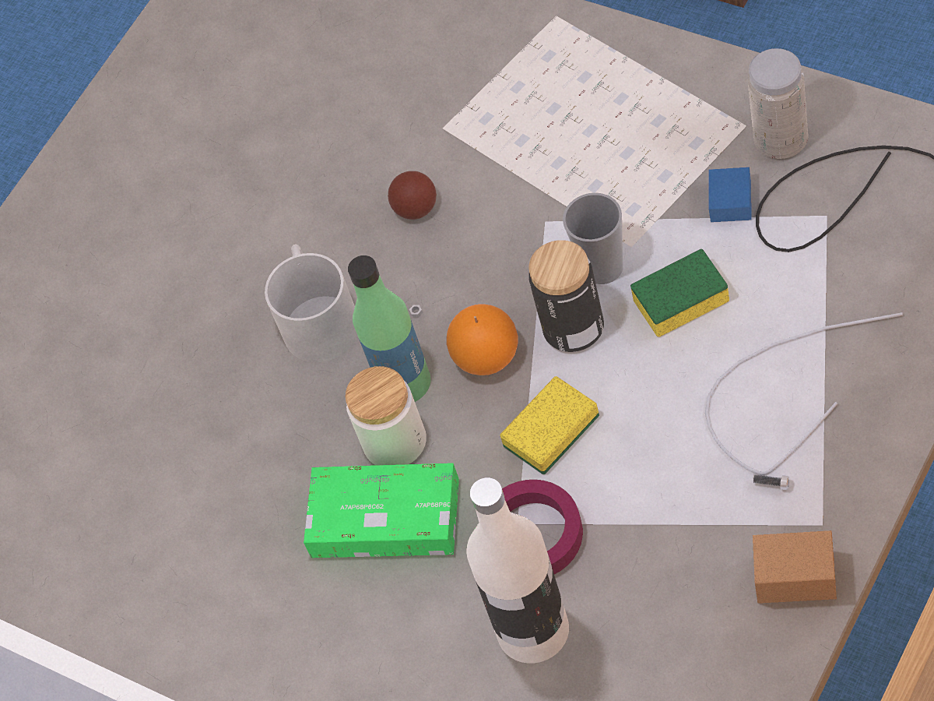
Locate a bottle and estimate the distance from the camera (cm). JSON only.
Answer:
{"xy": [515, 578], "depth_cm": 220.6}

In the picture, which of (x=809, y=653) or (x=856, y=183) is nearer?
(x=809, y=653)

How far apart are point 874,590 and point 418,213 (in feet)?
3.531

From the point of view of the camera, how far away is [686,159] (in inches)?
105.04

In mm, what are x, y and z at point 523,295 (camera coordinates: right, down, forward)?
(64, -62, 2607)

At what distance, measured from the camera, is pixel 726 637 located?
2.342 metres

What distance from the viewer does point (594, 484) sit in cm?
246.1

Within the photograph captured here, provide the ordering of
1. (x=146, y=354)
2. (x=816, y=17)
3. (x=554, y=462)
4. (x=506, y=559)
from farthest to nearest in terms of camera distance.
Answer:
(x=816, y=17) → (x=146, y=354) → (x=554, y=462) → (x=506, y=559)

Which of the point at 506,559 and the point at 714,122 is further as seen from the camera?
the point at 714,122

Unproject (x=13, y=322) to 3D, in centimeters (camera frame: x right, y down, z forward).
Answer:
(-53.6, -3.3, 271.0)

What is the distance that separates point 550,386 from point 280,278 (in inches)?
13.23

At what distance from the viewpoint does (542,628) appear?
2306 mm

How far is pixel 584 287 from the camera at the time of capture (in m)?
2.463

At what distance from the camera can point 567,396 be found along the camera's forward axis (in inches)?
98.23

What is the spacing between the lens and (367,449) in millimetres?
2489

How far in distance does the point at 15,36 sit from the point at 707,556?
2265 millimetres

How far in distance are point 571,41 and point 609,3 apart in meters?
1.259

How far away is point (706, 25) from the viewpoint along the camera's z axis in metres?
3.959
